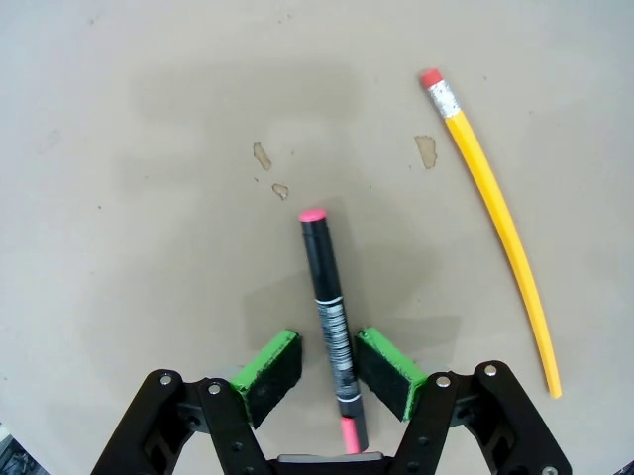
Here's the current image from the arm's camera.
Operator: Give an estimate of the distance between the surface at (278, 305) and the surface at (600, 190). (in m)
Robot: Close to 0.153 m.
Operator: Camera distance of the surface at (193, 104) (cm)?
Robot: Maybe 11.7 cm.
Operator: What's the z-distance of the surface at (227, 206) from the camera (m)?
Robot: 0.129 m, roughly.
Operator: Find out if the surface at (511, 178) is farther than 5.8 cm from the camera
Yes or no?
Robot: yes
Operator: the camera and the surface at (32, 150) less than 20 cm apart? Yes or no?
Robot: yes
